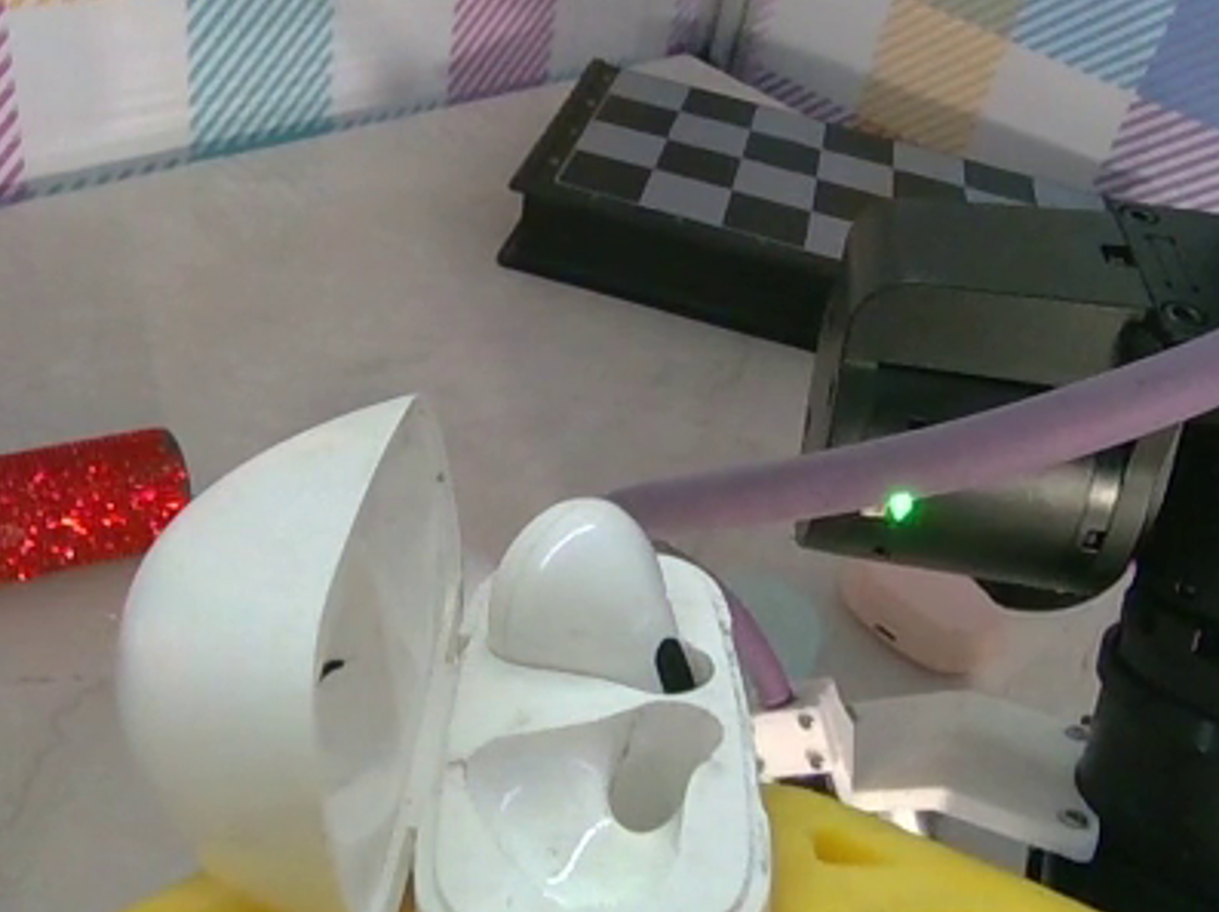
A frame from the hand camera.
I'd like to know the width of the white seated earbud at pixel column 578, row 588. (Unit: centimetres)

1.2cm

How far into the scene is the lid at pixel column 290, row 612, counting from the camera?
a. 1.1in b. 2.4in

b.

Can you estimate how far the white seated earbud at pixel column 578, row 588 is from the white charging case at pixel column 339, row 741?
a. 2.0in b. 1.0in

b.

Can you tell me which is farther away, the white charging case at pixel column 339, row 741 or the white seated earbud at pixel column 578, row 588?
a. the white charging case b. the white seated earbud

b.

